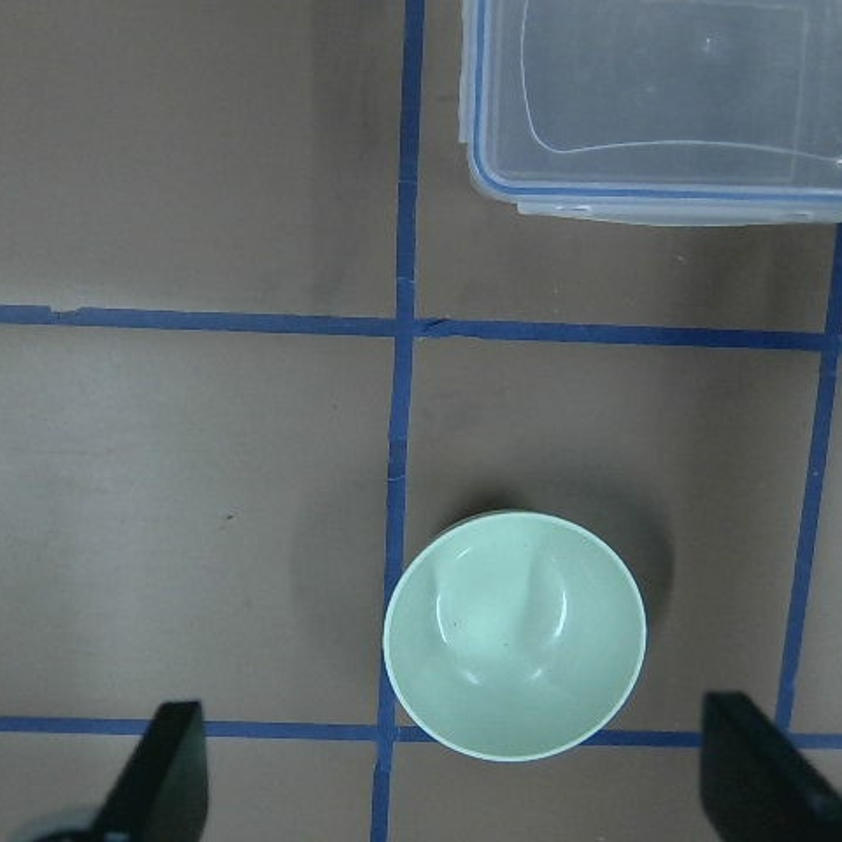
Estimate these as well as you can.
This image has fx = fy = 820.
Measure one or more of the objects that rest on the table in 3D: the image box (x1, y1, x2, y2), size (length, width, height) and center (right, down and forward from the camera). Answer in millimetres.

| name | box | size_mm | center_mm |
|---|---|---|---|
| light green bowl | [384, 512, 646, 761] | [134, 118, 51] | [48, 115, 451] |

